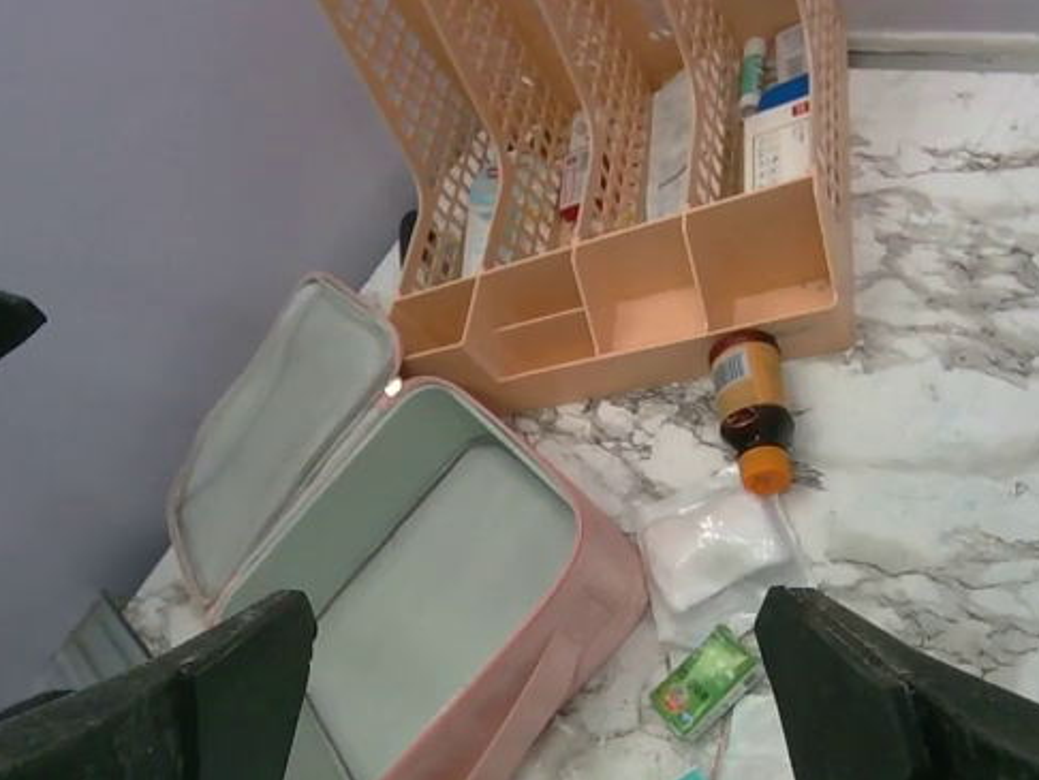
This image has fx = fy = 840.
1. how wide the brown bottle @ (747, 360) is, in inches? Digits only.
1.5
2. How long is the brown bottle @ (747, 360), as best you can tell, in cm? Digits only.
10.3
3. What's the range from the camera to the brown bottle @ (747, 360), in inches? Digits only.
19.9
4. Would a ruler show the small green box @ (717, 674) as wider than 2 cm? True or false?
true
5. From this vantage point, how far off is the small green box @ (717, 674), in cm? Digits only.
44.7
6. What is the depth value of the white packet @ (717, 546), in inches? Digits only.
18.7
